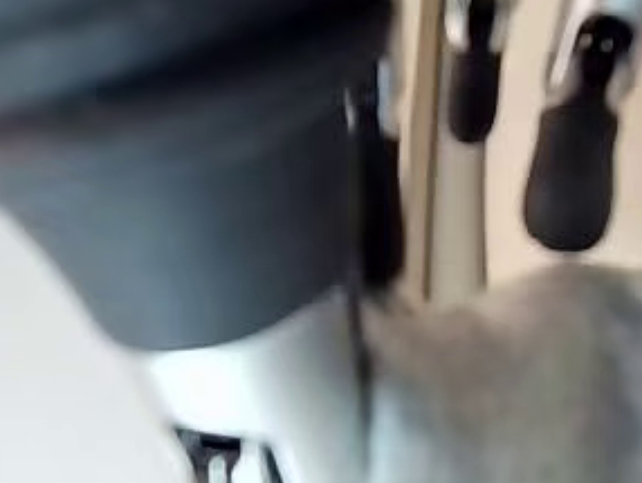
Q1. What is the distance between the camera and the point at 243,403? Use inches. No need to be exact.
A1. 3 inches

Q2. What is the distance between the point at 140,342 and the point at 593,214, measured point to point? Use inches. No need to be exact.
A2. 4 inches

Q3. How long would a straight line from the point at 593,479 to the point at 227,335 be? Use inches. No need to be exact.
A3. 2 inches

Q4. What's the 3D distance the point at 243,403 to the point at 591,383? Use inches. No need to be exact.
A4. 2 inches

